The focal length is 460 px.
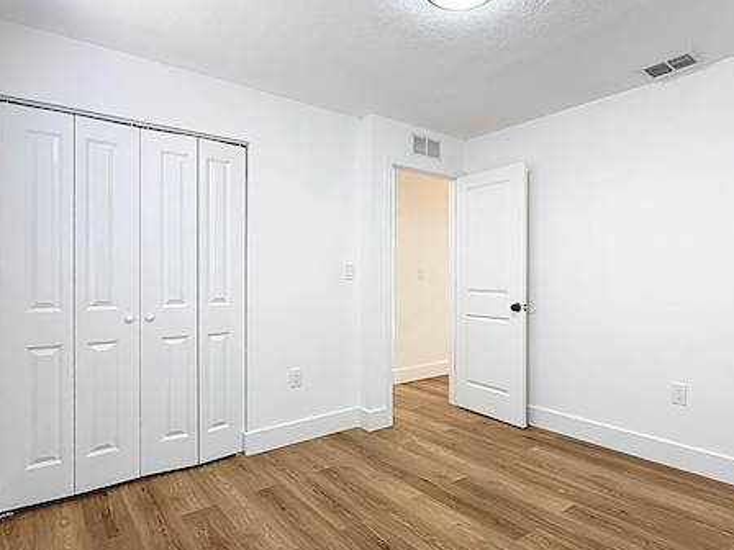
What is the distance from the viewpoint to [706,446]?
2.45m

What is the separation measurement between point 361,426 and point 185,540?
1.67 metres

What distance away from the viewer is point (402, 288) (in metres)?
5.28

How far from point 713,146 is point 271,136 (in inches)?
109

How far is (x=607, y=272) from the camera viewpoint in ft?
9.99

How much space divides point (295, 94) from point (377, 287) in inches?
58.1

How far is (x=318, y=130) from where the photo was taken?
3.47m

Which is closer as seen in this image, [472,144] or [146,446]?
[146,446]

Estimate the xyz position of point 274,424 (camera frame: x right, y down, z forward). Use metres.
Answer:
(-0.62, 1.04, 3.20)

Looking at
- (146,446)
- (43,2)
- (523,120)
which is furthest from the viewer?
(523,120)

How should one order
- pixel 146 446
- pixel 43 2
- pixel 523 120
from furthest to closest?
pixel 523 120 > pixel 146 446 > pixel 43 2

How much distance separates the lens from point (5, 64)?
2465mm

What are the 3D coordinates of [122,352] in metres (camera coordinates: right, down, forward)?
(-1.34, 0.44, 2.70)

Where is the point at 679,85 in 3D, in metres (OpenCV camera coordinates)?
(1.92, -1.16, 2.67)

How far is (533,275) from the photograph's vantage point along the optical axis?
11.7 feet

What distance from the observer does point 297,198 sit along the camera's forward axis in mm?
3357

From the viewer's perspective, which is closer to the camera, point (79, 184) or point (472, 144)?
point (79, 184)

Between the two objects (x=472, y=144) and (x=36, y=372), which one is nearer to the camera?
(x=36, y=372)

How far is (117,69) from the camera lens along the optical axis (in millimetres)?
2732

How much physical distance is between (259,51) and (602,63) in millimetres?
1925

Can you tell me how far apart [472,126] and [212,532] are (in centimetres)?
333

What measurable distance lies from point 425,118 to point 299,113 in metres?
0.96

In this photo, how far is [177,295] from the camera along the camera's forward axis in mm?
2877
